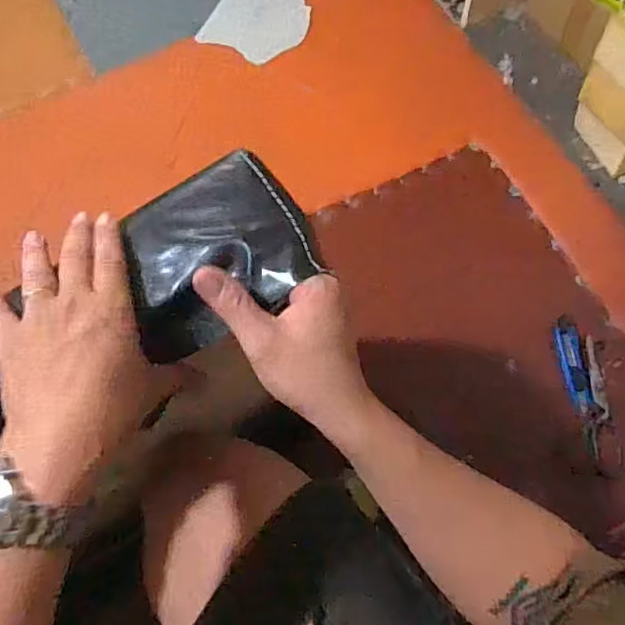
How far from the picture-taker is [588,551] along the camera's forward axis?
0.40 meters

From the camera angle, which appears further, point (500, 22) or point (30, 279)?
point (500, 22)

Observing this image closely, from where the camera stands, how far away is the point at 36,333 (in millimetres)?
357

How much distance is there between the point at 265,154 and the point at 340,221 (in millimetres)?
230

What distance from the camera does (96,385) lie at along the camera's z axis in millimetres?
347

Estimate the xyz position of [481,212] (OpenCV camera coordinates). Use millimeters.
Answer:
(289, -174, 957)

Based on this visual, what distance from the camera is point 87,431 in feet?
1.11

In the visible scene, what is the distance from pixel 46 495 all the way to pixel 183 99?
90.7 centimetres

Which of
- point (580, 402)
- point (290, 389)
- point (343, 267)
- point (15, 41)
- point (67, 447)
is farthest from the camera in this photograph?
point (15, 41)

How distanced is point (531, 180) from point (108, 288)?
0.82 m

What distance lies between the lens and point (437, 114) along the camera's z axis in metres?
1.05

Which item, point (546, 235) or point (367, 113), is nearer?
point (546, 235)

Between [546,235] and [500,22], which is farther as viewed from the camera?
[500,22]

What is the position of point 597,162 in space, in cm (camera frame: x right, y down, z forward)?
(48.9, -26.1, 94.8)

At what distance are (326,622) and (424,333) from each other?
0.61m

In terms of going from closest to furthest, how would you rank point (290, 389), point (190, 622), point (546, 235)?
point (290, 389), point (190, 622), point (546, 235)

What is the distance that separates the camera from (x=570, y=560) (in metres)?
0.39

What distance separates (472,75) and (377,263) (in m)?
0.41

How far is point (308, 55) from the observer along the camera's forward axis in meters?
1.11

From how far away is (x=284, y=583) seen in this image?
1.596ft

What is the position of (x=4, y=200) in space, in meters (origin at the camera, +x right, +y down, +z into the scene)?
(-0.560, -0.210, 1.045)

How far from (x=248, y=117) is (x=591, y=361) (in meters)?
0.74

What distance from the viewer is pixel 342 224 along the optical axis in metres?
1.00
